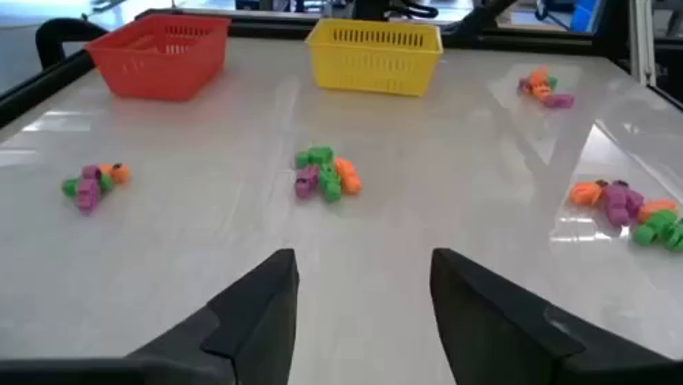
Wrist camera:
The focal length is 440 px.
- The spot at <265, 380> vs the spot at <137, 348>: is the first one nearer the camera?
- yes
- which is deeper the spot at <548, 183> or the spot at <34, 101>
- the spot at <34, 101>
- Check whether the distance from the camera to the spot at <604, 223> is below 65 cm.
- yes
